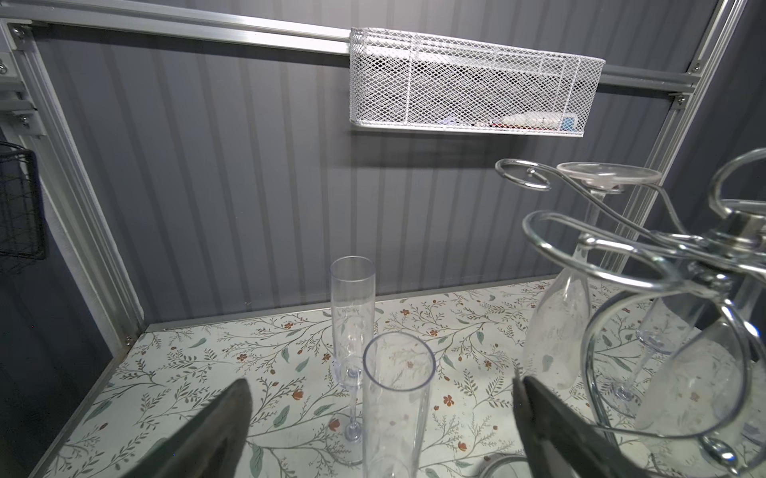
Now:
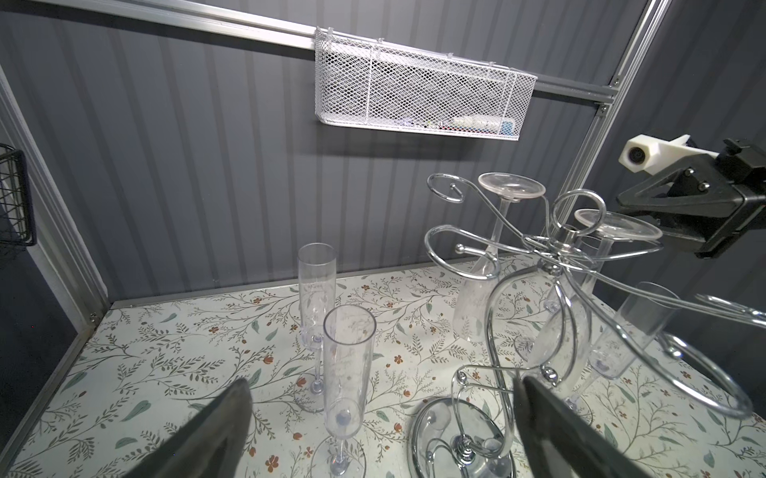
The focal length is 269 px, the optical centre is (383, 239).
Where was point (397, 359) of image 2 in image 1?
[447, 400]
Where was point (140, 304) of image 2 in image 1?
[172, 328]
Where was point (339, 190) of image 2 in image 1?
[375, 204]
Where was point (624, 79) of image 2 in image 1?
[707, 64]
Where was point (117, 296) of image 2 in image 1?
[152, 319]
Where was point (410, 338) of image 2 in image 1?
[460, 374]
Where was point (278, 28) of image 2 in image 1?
[312, 34]
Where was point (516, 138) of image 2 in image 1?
[580, 134]
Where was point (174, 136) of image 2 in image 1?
[210, 152]
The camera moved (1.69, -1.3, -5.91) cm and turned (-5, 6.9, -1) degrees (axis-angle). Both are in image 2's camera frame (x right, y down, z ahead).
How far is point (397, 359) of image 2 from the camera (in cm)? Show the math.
Match in image 1: (447, 400)
Lens distortion: small, but non-square pixels can throw off triangulation
Depth by eye ≈ 49.8 cm
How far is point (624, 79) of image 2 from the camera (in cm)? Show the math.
Match in image 1: (707, 64)
Lens distortion: small, but non-square pixels can throw off triangulation
Depth by eye ≈ 68.5 cm
